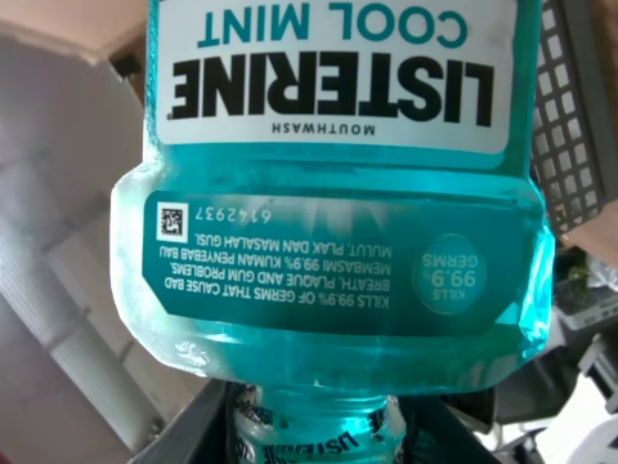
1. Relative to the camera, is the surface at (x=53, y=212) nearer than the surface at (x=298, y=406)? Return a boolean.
False
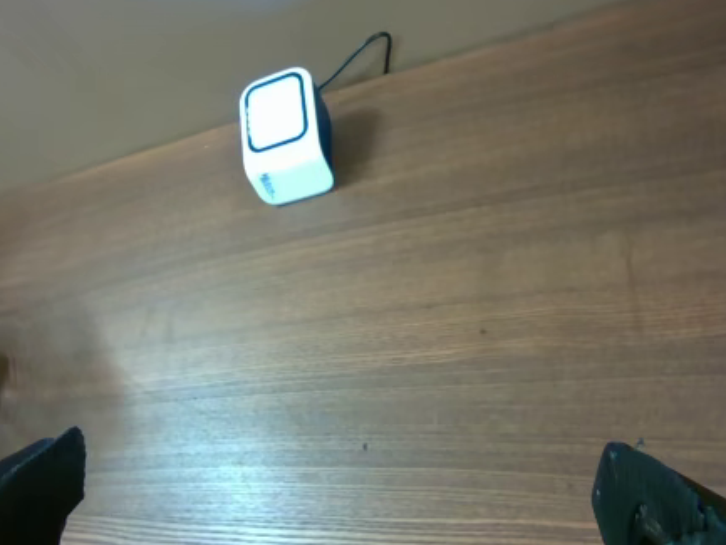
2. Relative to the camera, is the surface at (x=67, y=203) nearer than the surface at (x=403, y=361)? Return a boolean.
False
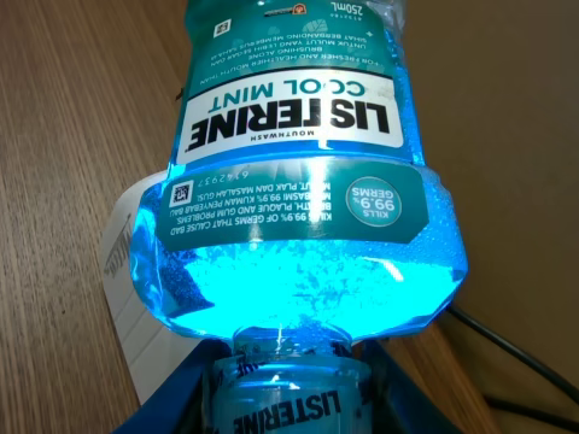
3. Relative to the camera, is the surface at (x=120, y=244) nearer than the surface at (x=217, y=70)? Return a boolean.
False
